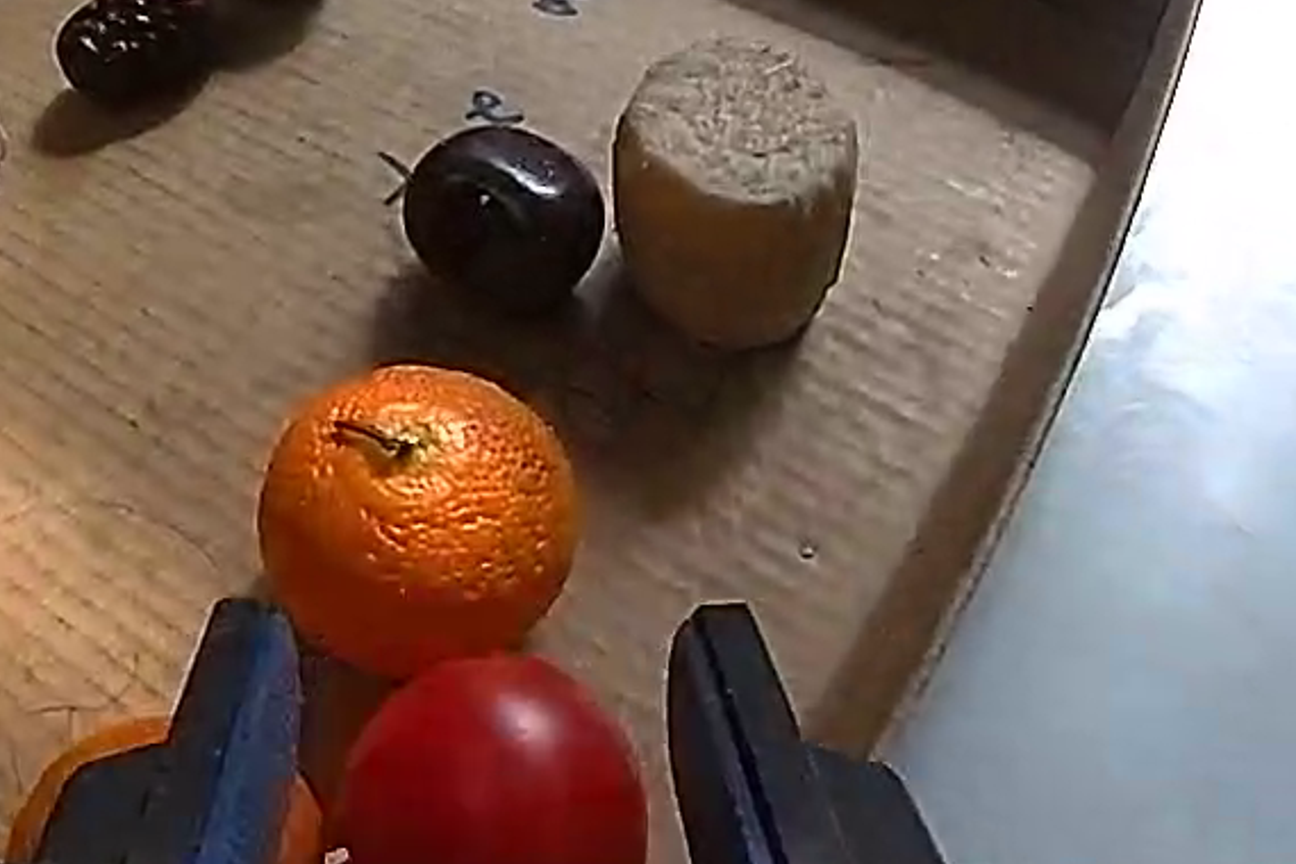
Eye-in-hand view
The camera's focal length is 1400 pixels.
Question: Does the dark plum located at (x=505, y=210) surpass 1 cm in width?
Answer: Yes

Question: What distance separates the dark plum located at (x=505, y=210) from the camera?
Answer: 18.2 cm

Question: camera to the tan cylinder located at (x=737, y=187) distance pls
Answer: 16.7 cm

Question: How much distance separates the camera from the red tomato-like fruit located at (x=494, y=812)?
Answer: 11.8 cm

